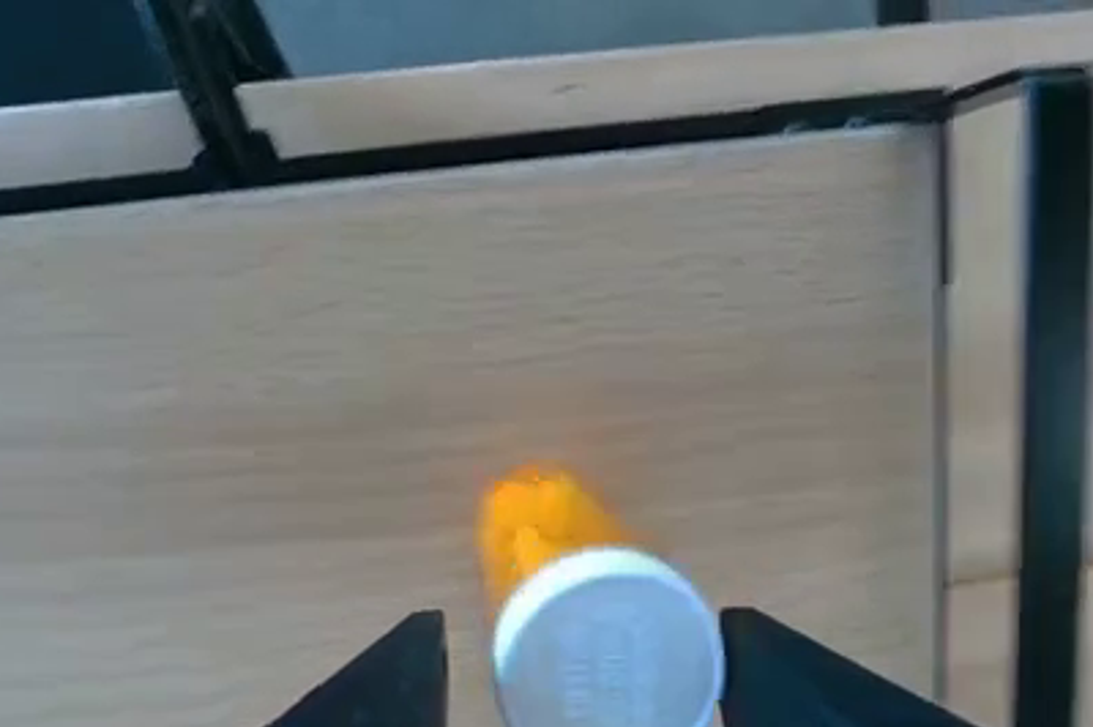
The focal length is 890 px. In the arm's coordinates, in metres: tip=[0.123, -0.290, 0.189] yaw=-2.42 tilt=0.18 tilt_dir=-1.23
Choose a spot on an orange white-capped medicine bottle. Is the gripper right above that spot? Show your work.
Orange white-capped medicine bottle: pixel (607, 627)
Going straight down, the gripper lands at: (599, 644)
Error right in the image ≈ -0.001 m
Error up in the image ≈ 0.006 m
Image right, in the arm's axes = (cos(yaw), sin(yaw)) = (cos(-2.42), sin(-2.42)) = (-0.751, -0.661)
Image up, in the arm's axes = (-sin(yaw), cos(yaw)) = (0.661, -0.751)
Move = error right · image right + error up · image up = -0.001 · (-0.751, -0.661) + 0.006 · (0.661, -0.751) = (0.005, -0.004) m
Goal = tip + move = (0.123, -0.290) + (0.005, -0.004) = (0.128, -0.294) m
Distance to move = √(0.005² + (-0.004)²) = 0.006 m
Lined up (within 0.02 m)? 0.006 < 0.02, so yes
